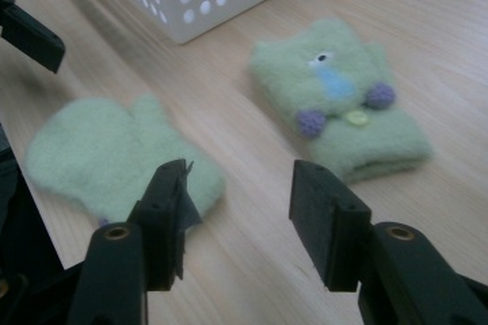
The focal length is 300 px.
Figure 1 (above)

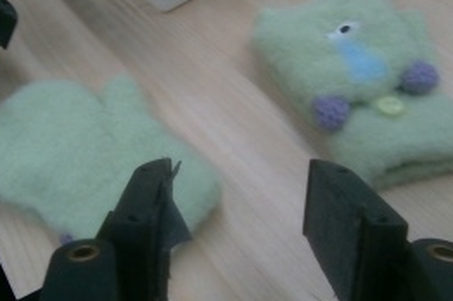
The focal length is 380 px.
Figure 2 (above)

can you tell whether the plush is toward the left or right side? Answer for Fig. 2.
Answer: right
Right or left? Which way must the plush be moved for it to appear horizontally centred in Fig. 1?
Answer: left
